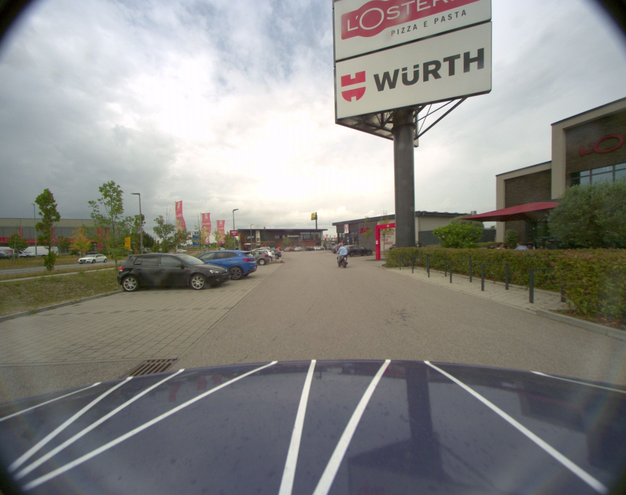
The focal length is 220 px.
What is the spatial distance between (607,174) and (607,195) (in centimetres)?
1479

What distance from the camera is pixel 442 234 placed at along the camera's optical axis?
11.5 metres

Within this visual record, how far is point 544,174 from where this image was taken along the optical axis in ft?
54.0

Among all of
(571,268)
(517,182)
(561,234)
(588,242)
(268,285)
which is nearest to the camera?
(571,268)

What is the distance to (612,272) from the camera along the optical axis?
3.41 metres

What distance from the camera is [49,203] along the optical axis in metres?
17.1

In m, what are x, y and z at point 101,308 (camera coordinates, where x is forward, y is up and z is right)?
(6.68, -1.76, -6.47)

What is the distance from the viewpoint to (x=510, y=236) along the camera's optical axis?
1761 cm

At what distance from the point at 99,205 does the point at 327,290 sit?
14.3 meters

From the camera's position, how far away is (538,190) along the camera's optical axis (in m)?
16.8

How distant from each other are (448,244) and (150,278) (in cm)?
1333

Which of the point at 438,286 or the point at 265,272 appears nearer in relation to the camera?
the point at 438,286

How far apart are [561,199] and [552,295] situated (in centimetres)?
269

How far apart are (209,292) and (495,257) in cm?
1053

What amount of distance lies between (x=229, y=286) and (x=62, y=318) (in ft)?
16.8

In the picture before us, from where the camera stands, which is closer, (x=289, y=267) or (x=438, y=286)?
(x=438, y=286)

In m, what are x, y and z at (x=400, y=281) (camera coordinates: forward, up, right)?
(9.19, -1.32, 3.61)

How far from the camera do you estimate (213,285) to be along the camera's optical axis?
8594mm

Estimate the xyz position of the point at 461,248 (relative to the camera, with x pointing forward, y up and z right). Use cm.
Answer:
(1090, 10, 729)

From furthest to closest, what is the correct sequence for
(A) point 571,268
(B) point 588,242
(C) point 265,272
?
(C) point 265,272 → (B) point 588,242 → (A) point 571,268

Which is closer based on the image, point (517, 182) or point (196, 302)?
point (196, 302)

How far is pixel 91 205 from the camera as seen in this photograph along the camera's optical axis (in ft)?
39.4

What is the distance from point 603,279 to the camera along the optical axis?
144 inches
